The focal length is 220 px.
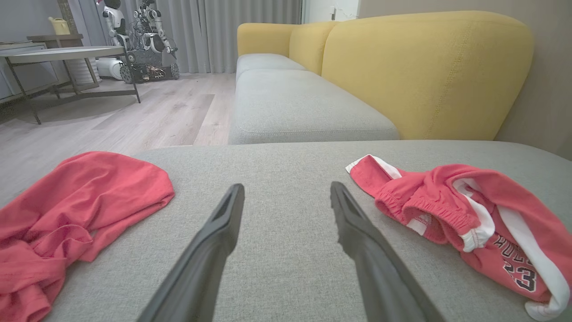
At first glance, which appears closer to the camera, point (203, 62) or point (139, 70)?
point (139, 70)

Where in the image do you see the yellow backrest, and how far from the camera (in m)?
(424, 76), 0.666 m

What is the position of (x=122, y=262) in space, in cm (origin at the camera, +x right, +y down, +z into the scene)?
(-17.8, 10.0, 23.0)

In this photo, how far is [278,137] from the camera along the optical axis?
64.5 cm

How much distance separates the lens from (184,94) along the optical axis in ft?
7.381

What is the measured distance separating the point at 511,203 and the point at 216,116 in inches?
69.41

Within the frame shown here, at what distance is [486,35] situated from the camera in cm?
54.6

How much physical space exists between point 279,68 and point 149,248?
164.4 centimetres

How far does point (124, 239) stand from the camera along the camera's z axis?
25.4 centimetres

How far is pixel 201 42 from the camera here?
320.6 centimetres

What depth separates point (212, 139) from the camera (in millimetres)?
1362

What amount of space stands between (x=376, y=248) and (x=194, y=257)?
0.188ft

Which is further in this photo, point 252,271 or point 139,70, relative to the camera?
point 139,70

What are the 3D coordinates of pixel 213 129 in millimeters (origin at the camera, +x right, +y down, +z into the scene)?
(-501, -284, 1502)

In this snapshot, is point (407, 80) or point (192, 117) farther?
point (192, 117)

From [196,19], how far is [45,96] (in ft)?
6.812

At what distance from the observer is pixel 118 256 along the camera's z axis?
0.771ft

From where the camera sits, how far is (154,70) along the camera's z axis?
2733mm
